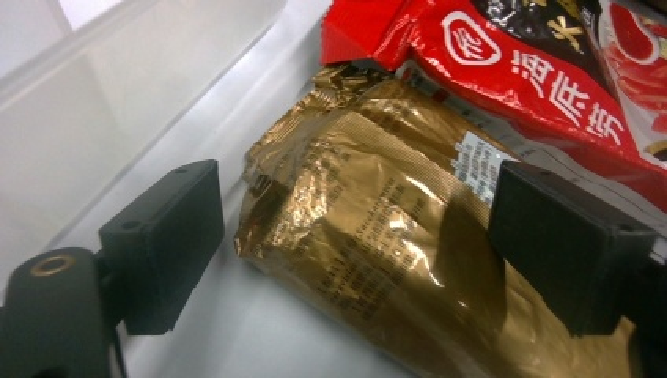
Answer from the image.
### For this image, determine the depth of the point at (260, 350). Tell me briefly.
92 mm.

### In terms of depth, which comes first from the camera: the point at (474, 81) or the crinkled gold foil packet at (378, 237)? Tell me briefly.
Closer: the crinkled gold foil packet at (378, 237)

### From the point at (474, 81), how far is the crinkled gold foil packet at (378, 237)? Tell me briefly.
73 mm or so.

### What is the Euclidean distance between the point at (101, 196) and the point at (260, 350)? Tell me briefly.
63 mm or so.

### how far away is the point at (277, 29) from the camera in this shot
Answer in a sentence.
It's 154 mm away.

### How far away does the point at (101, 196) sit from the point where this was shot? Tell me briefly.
Close to 97 mm.

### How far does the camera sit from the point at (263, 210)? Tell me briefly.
Depth: 92 mm.

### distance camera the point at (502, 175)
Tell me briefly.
About 83 mm.

